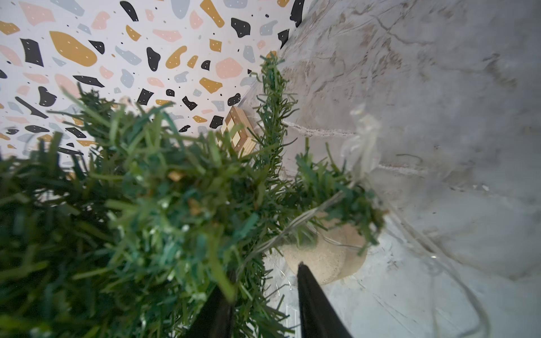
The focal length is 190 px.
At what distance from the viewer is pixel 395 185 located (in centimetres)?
20.5

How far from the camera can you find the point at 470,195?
0.162 meters

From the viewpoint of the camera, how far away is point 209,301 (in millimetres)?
70

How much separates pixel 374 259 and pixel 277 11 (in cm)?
42.9

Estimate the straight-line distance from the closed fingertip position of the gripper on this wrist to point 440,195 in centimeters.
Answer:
18.3

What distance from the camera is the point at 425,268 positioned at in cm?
17.6

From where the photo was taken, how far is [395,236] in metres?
0.198

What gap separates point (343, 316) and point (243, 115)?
1.282 ft

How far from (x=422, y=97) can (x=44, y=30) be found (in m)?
0.596

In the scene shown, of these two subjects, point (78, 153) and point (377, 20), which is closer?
point (377, 20)

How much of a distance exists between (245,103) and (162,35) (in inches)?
8.12

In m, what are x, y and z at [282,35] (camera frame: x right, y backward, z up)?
(0.036, -0.415, 0.270)

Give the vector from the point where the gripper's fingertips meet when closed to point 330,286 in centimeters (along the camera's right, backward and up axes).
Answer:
(8.1, -14.5, -9.0)

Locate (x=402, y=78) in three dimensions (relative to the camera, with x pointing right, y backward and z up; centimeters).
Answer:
(15.6, -21.6, 9.5)

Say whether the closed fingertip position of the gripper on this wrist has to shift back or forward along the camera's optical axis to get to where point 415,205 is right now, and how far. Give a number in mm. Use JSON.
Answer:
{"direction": "forward", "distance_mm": 94}

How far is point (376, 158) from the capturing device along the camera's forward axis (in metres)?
0.217

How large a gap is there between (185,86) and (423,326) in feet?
1.848

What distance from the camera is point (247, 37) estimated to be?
0.406 m

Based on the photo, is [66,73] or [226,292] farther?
[66,73]

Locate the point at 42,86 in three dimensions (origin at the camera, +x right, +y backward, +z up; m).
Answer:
(-0.487, -0.411, 0.165)

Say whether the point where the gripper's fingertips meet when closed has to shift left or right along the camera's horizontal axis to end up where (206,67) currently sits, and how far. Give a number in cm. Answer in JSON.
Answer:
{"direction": "left", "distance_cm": 14.2}

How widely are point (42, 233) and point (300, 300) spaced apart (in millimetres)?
115

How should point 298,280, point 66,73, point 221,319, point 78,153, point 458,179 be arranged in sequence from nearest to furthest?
point 221,319 < point 298,280 < point 458,179 < point 66,73 < point 78,153

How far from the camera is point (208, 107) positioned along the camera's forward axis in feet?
1.786

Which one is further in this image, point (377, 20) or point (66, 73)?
point (66, 73)

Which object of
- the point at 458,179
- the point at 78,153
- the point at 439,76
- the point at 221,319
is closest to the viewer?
the point at 221,319

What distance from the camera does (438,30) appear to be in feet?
0.650
